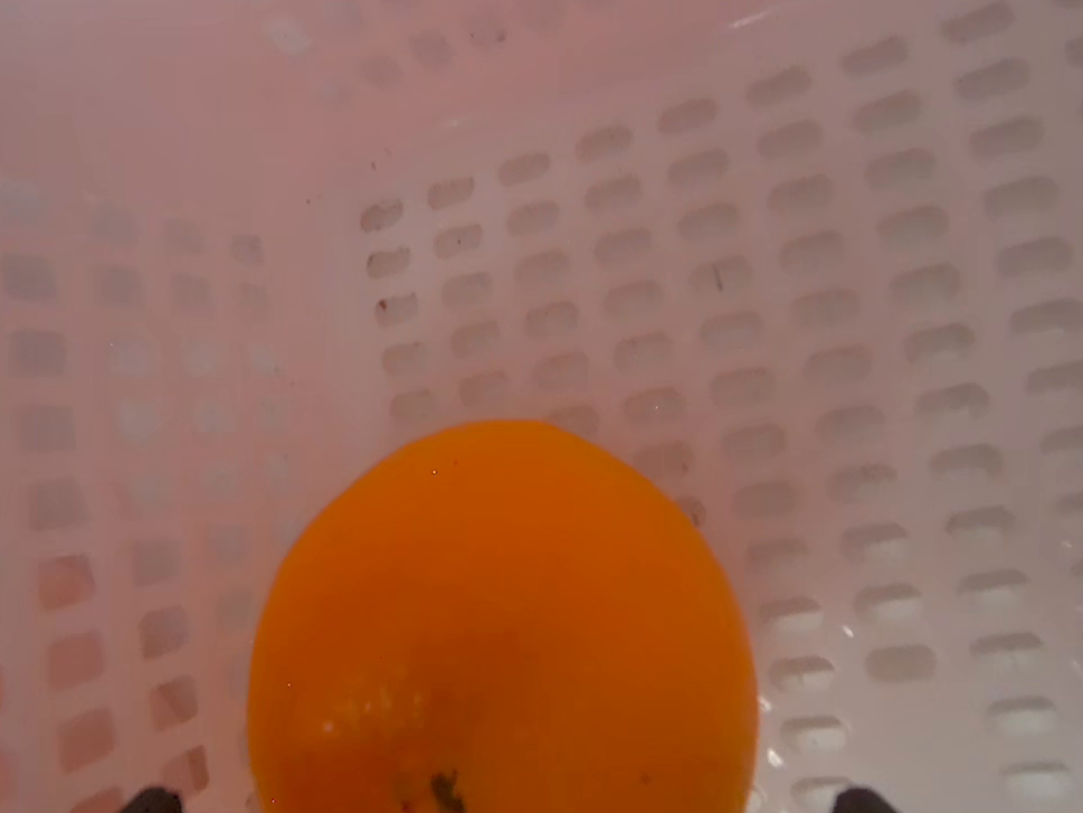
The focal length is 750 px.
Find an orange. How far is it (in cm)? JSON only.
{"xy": [500, 664], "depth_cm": 9.2}
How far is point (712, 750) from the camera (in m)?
0.10
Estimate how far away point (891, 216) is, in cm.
12.9
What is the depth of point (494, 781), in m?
0.09
